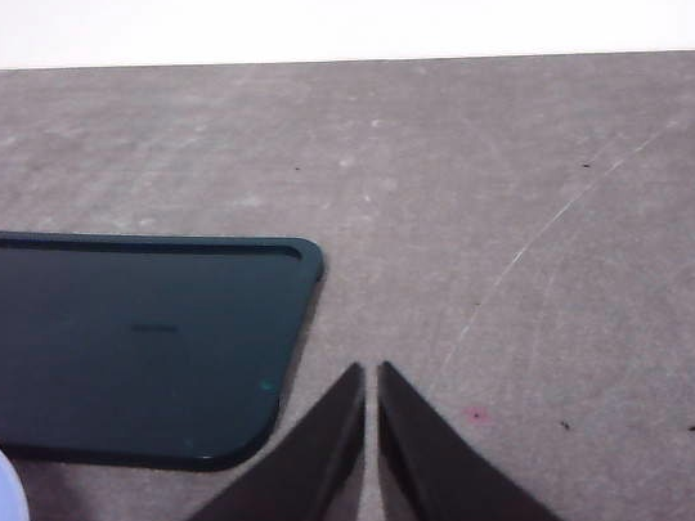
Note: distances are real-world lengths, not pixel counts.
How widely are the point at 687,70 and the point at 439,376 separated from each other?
509 mm

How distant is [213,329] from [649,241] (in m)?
0.263

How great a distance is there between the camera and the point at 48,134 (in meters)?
0.568

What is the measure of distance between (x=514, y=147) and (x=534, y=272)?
0.170 metres

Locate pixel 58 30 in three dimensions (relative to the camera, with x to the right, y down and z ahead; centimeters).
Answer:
(-35.6, -28.5, 72.6)

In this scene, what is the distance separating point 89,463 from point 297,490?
0.711 ft

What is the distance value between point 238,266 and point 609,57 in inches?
20.39

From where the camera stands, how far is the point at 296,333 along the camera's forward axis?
301 mm

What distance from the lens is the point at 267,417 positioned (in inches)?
10.22

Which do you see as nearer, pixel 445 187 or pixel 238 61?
pixel 445 187

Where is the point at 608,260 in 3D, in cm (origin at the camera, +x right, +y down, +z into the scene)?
(15.4, 0.0, 33.9)

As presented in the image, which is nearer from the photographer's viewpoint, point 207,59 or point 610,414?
point 610,414

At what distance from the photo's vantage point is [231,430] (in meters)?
0.257

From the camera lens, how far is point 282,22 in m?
0.683

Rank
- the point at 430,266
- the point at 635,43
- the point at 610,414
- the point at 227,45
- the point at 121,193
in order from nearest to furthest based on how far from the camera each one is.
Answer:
the point at 610,414
the point at 430,266
the point at 121,193
the point at 635,43
the point at 227,45

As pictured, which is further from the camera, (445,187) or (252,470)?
(445,187)

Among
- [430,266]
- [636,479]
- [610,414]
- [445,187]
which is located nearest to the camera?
[636,479]

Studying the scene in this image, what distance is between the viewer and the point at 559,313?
306 millimetres

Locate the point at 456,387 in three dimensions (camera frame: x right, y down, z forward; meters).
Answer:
(0.050, 0.059, 0.271)

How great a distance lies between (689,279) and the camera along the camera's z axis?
320 millimetres

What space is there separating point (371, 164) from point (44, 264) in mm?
242

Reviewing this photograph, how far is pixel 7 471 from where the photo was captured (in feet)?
0.731

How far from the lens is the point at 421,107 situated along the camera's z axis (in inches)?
22.02
